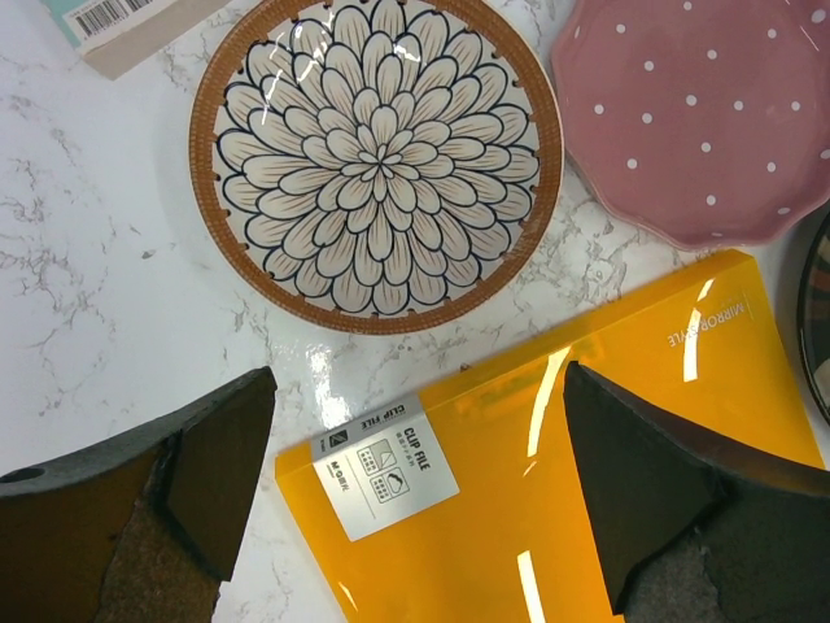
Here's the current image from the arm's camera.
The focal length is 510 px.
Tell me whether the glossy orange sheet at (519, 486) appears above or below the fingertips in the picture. The glossy orange sheet at (519, 486) appears below the fingertips in the picture.
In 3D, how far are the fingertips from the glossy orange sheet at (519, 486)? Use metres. It measures 0.195 m.
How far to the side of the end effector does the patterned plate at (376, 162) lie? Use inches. About 1.0 in left.
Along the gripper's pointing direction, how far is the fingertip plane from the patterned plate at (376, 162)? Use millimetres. 183 mm.
